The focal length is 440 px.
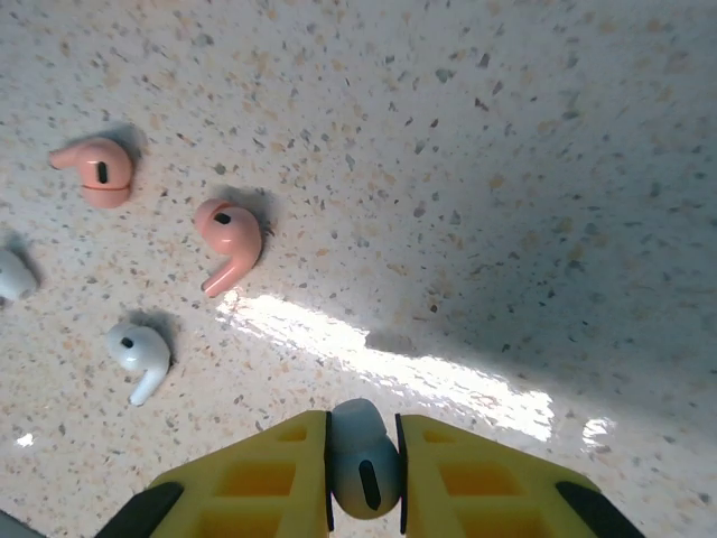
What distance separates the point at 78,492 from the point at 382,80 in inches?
8.17

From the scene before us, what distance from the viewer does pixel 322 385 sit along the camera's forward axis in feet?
0.456

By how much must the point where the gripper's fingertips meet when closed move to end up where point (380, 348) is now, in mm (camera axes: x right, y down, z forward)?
(5, -13, 37)

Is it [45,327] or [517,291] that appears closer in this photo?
[517,291]

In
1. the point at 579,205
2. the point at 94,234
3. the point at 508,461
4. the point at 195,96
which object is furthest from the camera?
the point at 94,234

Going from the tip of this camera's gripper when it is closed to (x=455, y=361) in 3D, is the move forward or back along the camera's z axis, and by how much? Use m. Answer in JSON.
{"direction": "forward", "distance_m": 0.031}

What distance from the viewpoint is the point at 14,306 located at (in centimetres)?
17.6

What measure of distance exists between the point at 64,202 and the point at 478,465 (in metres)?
0.162

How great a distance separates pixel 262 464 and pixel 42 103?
15.2cm

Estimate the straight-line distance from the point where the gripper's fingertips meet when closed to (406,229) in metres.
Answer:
0.055

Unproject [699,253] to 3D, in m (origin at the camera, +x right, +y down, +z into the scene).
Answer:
(0.079, -0.005, 0.101)

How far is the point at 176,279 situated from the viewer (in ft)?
0.485

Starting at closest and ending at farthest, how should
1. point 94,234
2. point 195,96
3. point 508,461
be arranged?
point 508,461 → point 195,96 → point 94,234

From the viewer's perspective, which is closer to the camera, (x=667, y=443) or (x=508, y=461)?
(x=508, y=461)

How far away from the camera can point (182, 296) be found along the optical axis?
149 millimetres

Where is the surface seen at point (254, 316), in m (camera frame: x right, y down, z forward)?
(-0.034, 0.014, 0.141)

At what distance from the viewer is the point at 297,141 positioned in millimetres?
124

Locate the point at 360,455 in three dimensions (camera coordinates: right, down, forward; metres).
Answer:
(0.000, 0.035, 0.083)

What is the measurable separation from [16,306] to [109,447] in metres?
0.068

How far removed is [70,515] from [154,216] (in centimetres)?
14.9

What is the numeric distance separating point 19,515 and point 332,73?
24.4cm

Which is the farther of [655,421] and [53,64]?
[53,64]

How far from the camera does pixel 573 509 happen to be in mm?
55

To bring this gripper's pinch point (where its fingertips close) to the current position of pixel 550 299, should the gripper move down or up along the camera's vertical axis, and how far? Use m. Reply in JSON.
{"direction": "up", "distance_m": 0.028}

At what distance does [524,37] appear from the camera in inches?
4.01

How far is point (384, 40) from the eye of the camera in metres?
0.111

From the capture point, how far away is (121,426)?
172 millimetres
